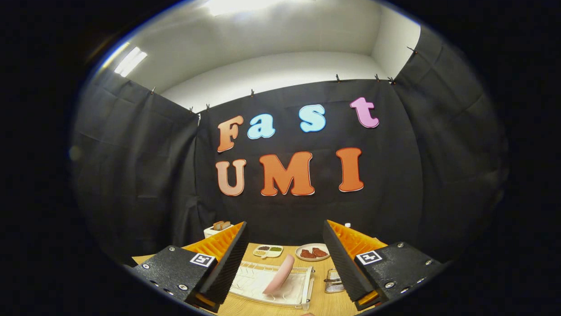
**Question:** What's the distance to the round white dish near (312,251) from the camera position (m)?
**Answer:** I'd estimate 0.609 m.

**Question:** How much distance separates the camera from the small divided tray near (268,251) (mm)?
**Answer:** 656 mm or so.

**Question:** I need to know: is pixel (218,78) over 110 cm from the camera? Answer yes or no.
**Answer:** yes

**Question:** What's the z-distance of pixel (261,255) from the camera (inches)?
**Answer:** It's about 23.8 in away.

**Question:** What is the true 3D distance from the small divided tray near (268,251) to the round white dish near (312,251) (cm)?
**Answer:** Around 24.3 cm.

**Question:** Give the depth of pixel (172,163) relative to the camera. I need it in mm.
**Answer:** I'd say 951 mm.

